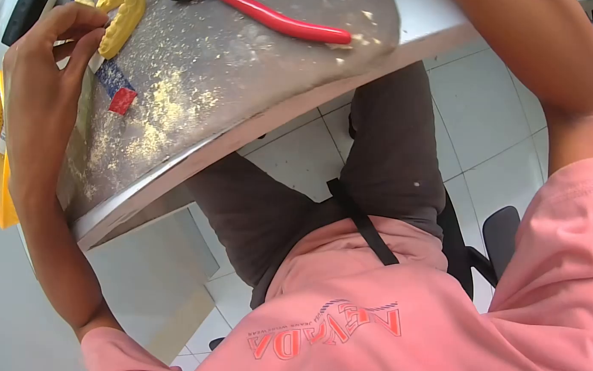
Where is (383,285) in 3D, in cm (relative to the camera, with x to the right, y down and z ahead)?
(10.0, 11.8, 28.1)

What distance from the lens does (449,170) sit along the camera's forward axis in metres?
0.87

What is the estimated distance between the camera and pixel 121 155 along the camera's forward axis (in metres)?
0.16

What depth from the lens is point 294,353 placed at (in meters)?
0.24

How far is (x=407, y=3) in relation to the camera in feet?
0.39

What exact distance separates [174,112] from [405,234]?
0.36 m

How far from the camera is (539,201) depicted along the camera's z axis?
0.414 feet

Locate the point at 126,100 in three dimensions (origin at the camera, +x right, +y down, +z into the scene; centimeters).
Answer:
(-11.8, -5.8, 14.7)

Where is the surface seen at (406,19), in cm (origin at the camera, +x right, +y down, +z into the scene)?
(6.2, -9.6, 12.1)

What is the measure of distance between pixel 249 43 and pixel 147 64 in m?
0.08

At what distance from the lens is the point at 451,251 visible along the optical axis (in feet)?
1.66

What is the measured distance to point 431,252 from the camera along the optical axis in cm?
37.8

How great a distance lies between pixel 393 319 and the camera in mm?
229

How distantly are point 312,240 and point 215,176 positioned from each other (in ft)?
0.69

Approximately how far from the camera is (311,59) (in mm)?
131
